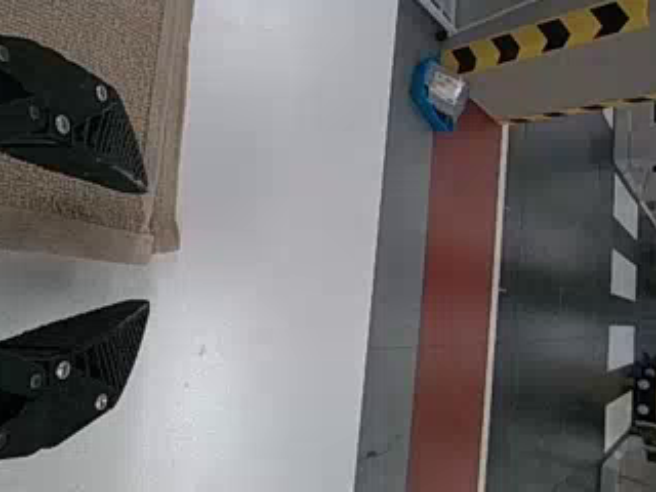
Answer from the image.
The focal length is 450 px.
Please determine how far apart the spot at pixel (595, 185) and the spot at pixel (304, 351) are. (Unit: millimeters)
5444 mm
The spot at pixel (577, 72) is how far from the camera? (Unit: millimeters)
2070 mm
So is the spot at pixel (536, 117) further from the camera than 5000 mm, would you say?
no
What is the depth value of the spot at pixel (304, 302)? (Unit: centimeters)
31.3 cm
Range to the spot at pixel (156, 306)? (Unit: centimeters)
22.9 cm
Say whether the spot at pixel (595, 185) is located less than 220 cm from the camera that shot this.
no
